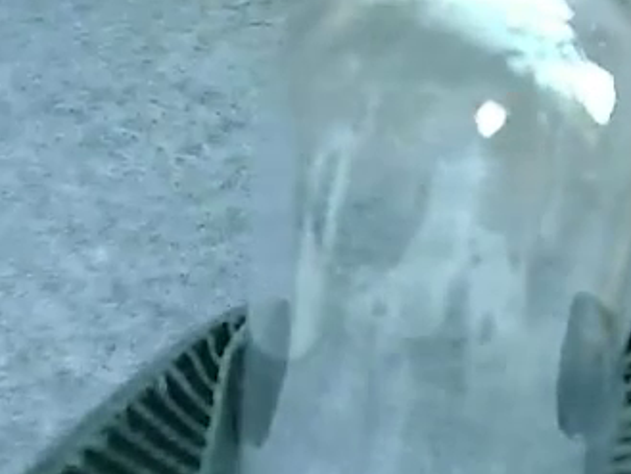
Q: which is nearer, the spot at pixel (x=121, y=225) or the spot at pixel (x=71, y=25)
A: The spot at pixel (x=121, y=225).
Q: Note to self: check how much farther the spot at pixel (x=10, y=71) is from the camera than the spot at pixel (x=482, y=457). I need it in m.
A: 0.212 m.
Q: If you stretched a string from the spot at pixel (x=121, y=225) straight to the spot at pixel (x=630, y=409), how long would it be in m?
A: 0.193 m.
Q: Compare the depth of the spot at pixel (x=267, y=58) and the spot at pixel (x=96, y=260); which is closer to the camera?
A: The spot at pixel (x=96, y=260).
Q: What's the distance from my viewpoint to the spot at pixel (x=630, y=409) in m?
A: 0.103 m.
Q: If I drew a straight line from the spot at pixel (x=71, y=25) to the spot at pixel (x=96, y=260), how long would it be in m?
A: 0.123 m.
